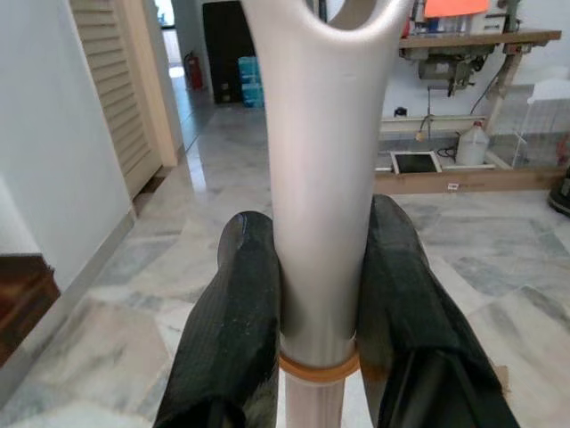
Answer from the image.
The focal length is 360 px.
<question>Which of these is closer to the viewer: the spot at pixel (93,382) or the spot at pixel (549,249)?</question>
<answer>The spot at pixel (93,382).</answer>
<question>Find the distance between the spot at pixel (515,272) and the camera.</question>
<answer>Around 116.3cm.</answer>
<question>How far does the camera sit from the spot at pixel (114,355)?</question>
<answer>Around 96.7cm.</answer>
<question>The spot at pixel (21,140) is how far from the camera?</question>
<answer>Around 94.2cm.</answer>
<question>Checking: how far is the spot at pixel (328,391) from my camera right now?</question>
<answer>Around 9.8cm.</answer>
<question>Checking: how far is the spot at pixel (147,336) from my camera right now?</question>
<answer>Around 101.5cm.</answer>
<question>how far is the spot at pixel (147,336) from the spot at pixel (93,382) in real life</question>
<answer>Around 16.3cm.</answer>
